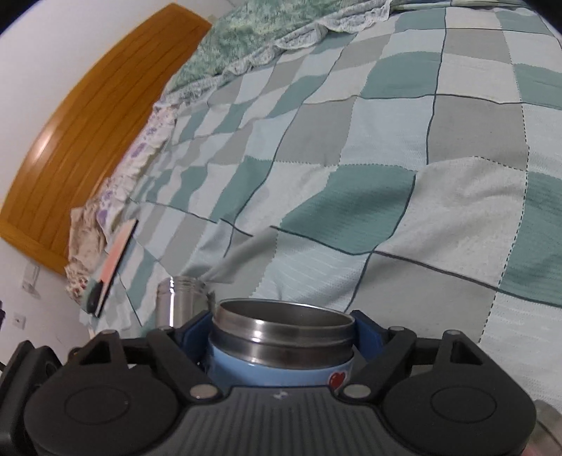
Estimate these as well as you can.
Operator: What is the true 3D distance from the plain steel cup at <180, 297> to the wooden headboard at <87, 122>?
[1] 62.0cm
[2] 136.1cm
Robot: 2
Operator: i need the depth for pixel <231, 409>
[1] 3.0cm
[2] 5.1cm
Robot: 2
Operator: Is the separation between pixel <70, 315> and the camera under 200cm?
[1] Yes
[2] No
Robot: 1
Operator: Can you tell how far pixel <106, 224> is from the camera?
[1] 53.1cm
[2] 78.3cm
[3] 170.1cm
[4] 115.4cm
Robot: 2
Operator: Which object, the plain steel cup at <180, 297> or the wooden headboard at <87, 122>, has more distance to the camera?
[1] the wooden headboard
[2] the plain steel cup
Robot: 1
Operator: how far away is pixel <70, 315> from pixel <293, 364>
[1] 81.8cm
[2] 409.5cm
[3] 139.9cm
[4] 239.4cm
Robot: 3
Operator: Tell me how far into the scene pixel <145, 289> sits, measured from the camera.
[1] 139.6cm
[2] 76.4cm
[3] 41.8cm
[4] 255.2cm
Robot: 3
